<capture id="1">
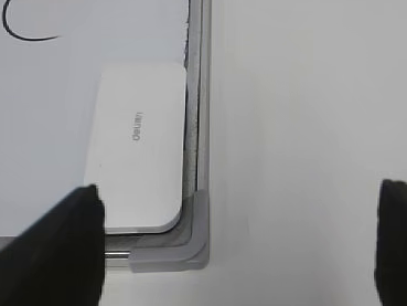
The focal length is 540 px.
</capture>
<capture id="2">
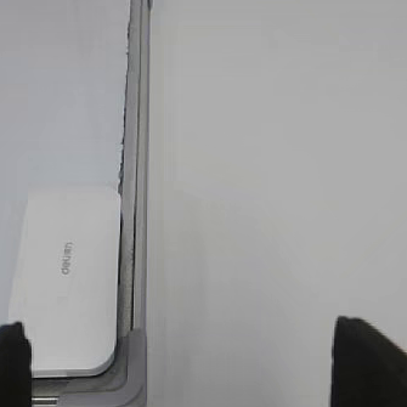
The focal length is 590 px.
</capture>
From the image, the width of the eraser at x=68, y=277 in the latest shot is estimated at 6.2 cm.
